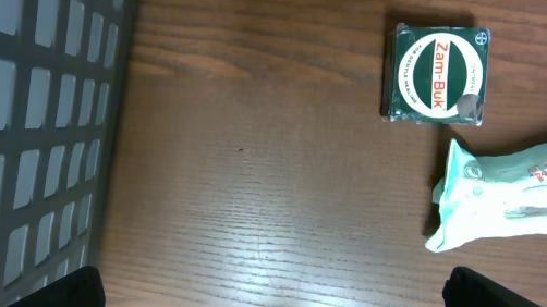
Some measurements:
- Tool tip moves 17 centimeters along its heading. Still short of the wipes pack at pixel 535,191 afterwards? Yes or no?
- No.
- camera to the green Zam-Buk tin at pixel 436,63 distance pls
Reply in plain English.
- The camera is separated from the green Zam-Buk tin at pixel 436,63 by 23.1 centimeters.
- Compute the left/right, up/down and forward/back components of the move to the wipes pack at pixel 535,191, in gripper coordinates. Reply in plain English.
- In the end effector's own frame, reaching the wipes pack at pixel 535,191 takes a move of 17.1 centimeters to the right, 4.3 centimeters down and 12.3 centimeters forward.
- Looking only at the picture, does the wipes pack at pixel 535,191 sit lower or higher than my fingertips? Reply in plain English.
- The wipes pack at pixel 535,191 is higher in the picture.
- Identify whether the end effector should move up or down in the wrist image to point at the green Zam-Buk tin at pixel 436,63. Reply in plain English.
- In the camera picture, the vertical way to aim at the green Zam-Buk tin at pixel 436,63 is up.
